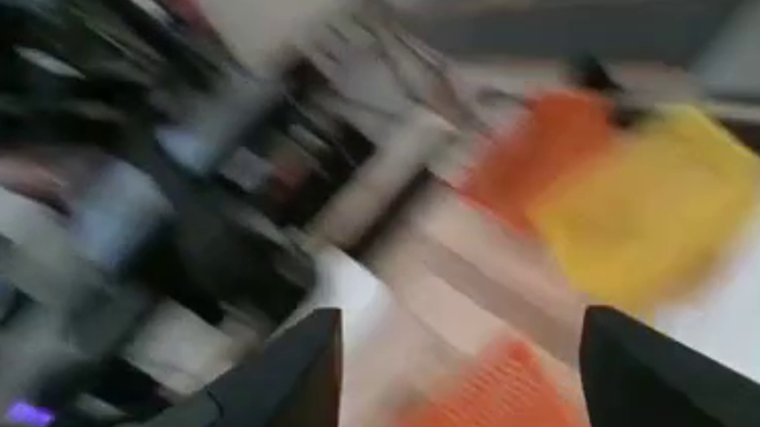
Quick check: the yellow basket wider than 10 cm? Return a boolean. True
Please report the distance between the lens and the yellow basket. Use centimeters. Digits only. 53.1
